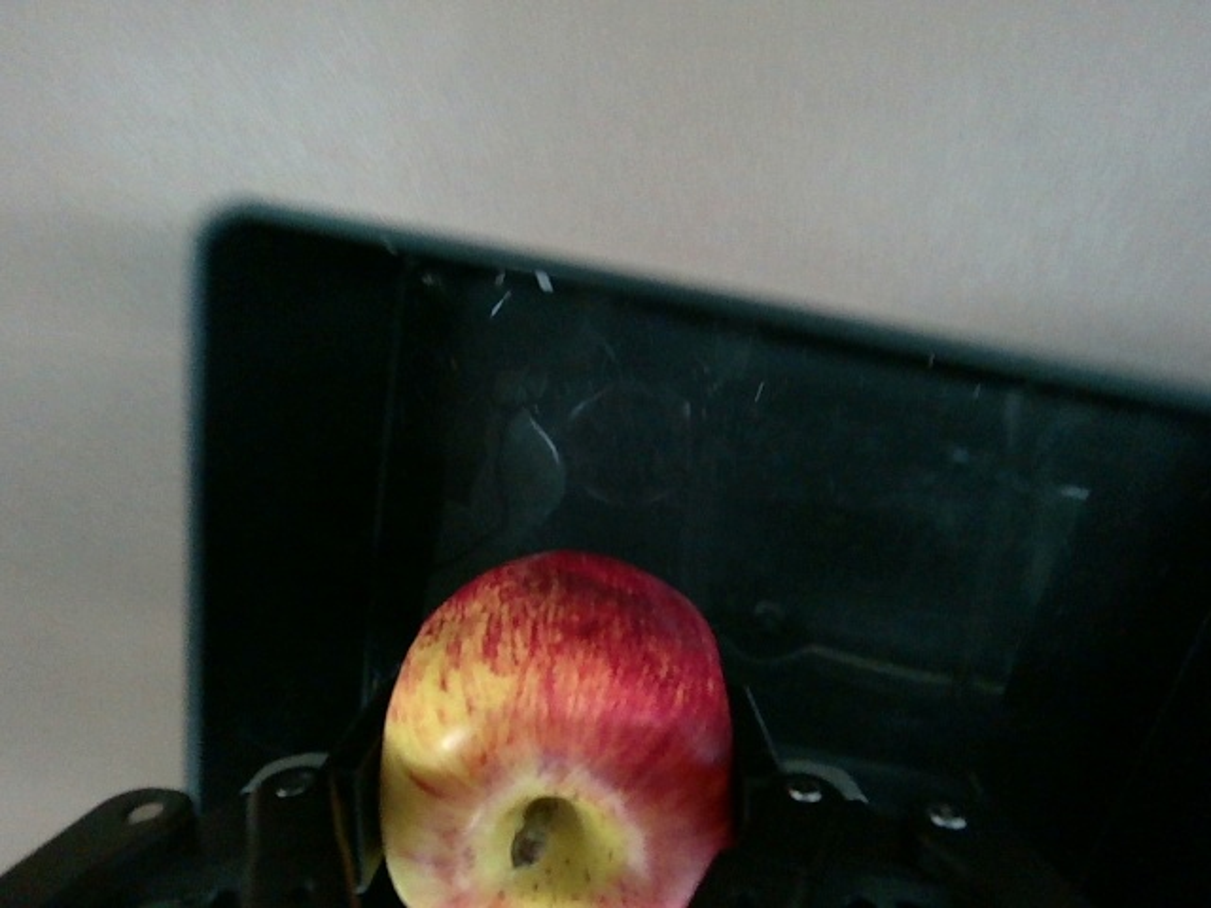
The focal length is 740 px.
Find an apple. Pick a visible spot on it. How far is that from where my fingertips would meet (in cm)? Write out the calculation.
Where the fingertips would meet: at (565, 739), depth ≈ 16.4 cm
Apple: at (557, 740), depth ≈ 11.6 cm
Ahead = object depth − fingertip depth = 11.6 − 16.4 = -4.8 cm
Right of the fingertips ≈ 0.2 cm
Down from the fingertips ≈ -1.8 cm
Straight-line distance = √(ahead² + right² + down²) = √((-4.8)² + 0.2² + (-1.8)²) = 5.1 cm
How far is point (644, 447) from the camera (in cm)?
25.9
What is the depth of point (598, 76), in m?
0.227
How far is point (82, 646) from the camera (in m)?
0.308
